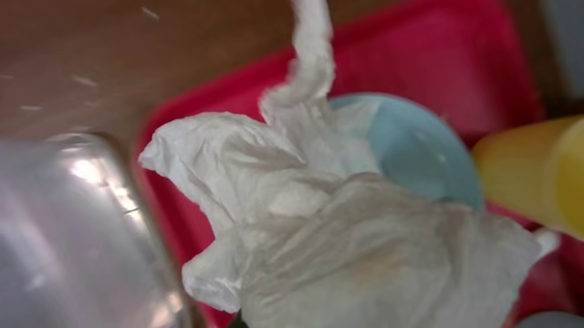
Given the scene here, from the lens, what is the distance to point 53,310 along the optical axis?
0.794 feet

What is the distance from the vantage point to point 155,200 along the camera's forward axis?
236 mm

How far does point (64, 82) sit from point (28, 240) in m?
0.131

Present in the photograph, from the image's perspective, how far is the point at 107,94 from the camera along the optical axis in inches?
9.44

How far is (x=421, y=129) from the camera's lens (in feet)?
0.763

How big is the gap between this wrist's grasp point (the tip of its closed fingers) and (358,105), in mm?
165

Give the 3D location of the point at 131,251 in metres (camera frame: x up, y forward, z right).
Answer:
(-0.071, 0.242, -0.132)

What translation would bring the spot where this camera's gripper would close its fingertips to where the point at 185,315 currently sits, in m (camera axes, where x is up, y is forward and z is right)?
(-0.094, 0.153, -0.089)

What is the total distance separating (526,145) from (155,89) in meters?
0.276

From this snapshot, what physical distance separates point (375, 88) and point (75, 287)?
0.981ft

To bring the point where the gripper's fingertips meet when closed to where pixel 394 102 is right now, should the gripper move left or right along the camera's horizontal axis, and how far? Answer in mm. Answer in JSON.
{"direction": "right", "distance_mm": 79}

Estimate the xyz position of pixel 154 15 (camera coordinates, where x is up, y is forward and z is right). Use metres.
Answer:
(0.121, 0.239, -0.113)

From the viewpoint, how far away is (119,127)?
9.49 inches

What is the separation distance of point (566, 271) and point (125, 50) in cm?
42.7

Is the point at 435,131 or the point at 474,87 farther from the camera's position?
the point at 474,87

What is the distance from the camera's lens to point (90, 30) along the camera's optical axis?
23.7cm

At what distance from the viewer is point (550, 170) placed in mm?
172

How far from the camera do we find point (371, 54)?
0.816 feet

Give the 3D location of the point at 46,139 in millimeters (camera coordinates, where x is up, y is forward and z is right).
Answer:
(20, 236, -199)

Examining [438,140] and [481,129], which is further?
[481,129]

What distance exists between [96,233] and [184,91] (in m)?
0.137

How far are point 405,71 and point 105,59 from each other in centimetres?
24.9

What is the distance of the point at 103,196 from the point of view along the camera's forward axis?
239 mm

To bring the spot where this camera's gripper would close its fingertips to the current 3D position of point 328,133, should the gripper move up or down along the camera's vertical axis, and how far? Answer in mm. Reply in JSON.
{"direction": "up", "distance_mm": 56}

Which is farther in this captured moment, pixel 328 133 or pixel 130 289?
pixel 130 289
